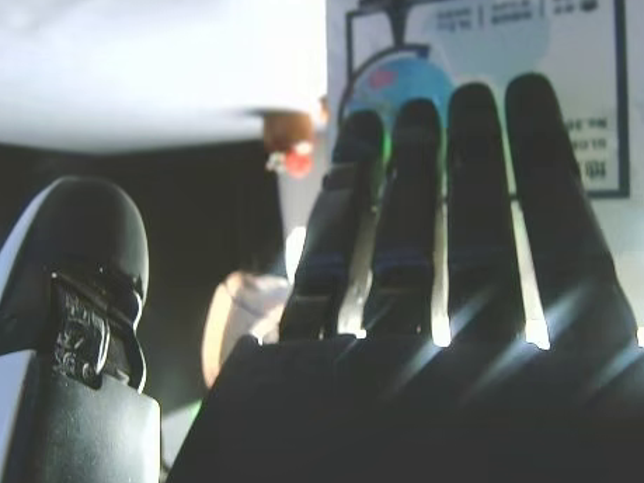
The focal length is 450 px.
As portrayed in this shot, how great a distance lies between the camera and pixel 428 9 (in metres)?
0.21

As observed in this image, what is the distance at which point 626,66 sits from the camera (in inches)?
6.91

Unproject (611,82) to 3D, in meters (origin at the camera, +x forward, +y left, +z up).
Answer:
(0.178, -0.117, 0.065)

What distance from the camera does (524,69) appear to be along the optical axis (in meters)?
0.19

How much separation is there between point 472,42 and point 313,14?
10.1 centimetres

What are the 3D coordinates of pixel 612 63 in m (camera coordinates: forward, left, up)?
(0.177, -0.118, 0.072)

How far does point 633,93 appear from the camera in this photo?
0.17 metres

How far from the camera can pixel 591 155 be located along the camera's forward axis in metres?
0.18

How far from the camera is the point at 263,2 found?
0.24 metres

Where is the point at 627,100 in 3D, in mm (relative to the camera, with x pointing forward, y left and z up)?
(176, -123, 57)

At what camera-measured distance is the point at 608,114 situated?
0.18 m

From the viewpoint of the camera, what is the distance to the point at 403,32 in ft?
0.69

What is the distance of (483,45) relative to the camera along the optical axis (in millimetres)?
197
